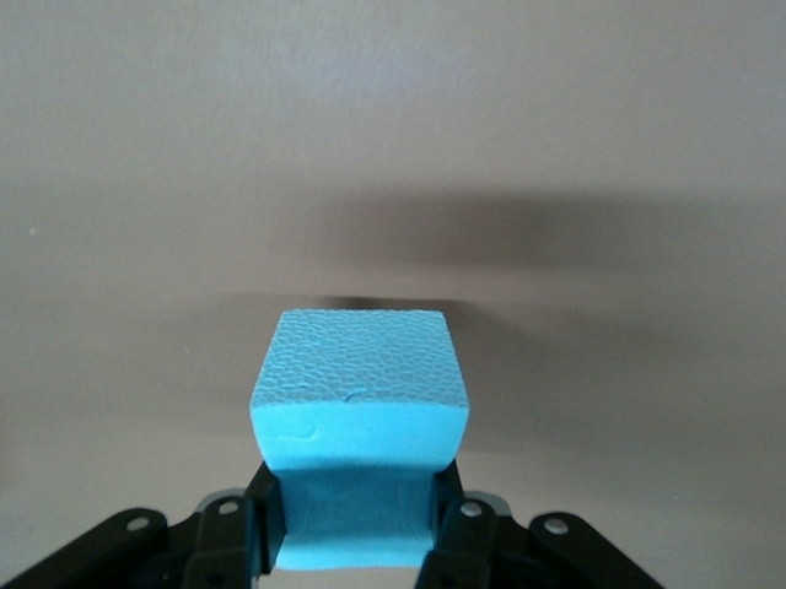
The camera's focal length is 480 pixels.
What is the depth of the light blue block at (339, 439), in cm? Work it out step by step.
Real size: about 5.5 cm
Endpoints: (258, 439), (459, 439)
Size in the image = 459 - 258 = 201 px
Distance from the camera = focal length * real size / size in the image = 480 * 5.5 / 201 = 13.1 cm
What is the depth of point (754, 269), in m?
0.205
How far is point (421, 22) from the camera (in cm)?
18.3
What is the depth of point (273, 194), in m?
0.211
